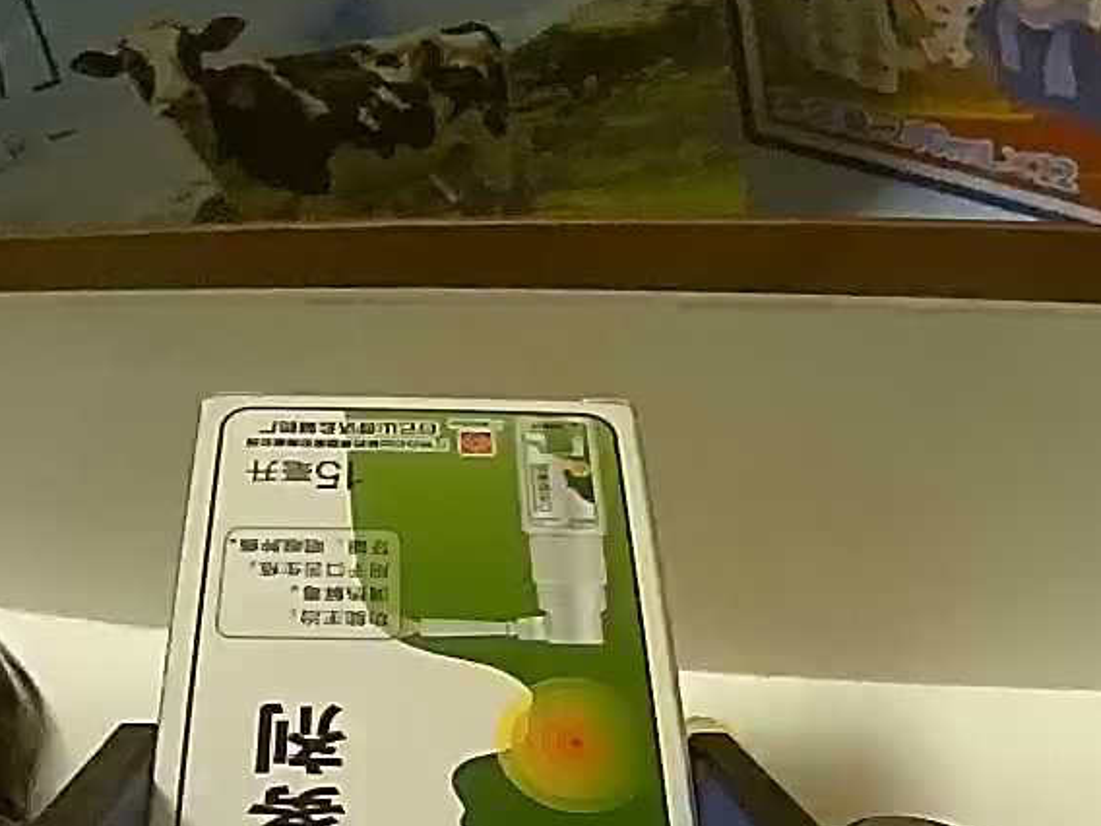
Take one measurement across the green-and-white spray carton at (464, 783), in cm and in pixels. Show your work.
True span ≈ 4.7 cm
Edges: (158, 779), (689, 787)
Span in the image = √((689 - 158)² + (787 - 779)²) = 531 px
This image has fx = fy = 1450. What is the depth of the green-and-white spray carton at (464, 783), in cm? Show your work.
Distance from the camera = focal length · true span / span in the image = 1450 · 4.7 / 531 = 12.8 cm
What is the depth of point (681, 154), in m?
0.326
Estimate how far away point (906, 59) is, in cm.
34.0
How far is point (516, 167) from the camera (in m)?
0.327
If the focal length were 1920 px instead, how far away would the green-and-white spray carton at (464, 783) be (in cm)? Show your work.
Distance from the camera = focal length · true span / span in the image = 1920 · 4.7 / 531 = 17.0 cm
